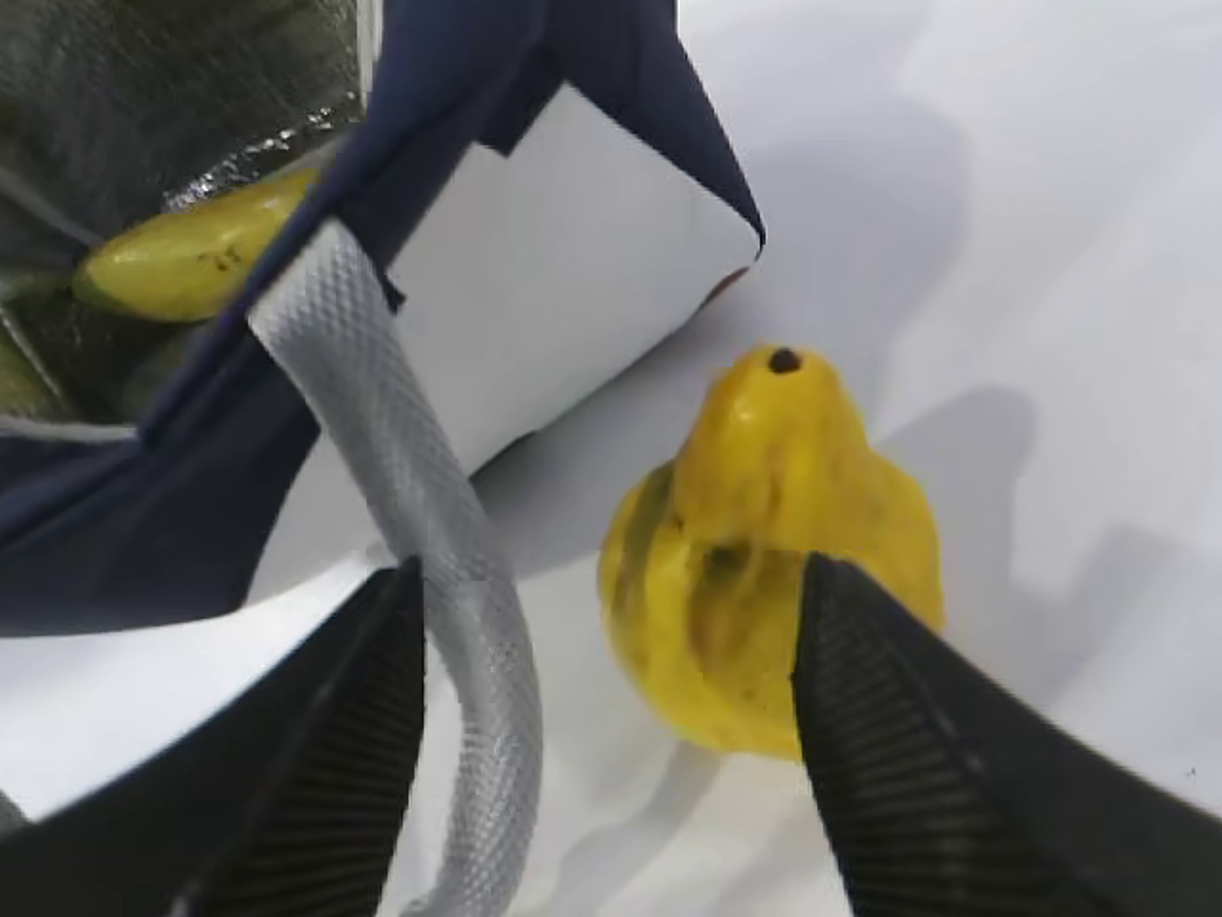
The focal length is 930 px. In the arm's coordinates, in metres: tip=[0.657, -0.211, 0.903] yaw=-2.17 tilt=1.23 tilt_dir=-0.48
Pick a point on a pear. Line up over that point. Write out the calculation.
Pear: at (766, 545)
Spot straight below the gripper: (758, 893)
Error right in the picture ≈ 0.018 m
Error up in the picture ≈ 0.039 m
Picture right, in the arm's axes = (cos(yaw), sin(yaw)) = (cos(-2.17), sin(-2.17)) = (-0.564, -0.826)
Picture up, in the arm's axes = (-sin(yaw), cos(yaw)) = (0.826, -0.564)
Move = error right × picture right + error up × picture up = 0.018 × (-0.564, -0.826) + 0.039 × (0.826, -0.564) = (0.022, -0.037) m
Goal = tip + move = (0.657, -0.211) + (0.022, -0.037) = (0.679, -0.248) m
Length of the move = √(0.022² + (-0.037)²) = 0.043 m
Lined up before the move (within 0.02 m)? 0.043 ≥ 0.02, so no
